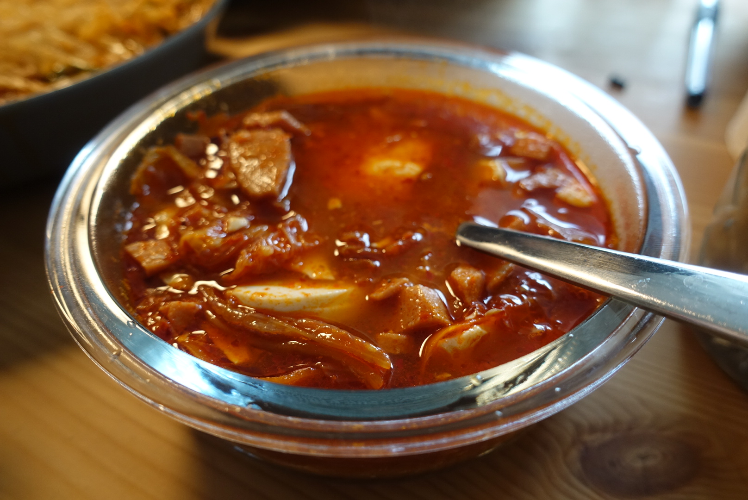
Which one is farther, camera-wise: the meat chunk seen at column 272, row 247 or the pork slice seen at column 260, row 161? The pork slice is the farther one.
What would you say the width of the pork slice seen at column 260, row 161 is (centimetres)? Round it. About 2 centimetres, judging by the image.
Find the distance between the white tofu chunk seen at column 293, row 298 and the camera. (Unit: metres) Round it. Estimated at 0.19 metres.
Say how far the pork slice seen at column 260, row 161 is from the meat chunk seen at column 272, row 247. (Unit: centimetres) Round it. Roughly 4 centimetres in a straight line.
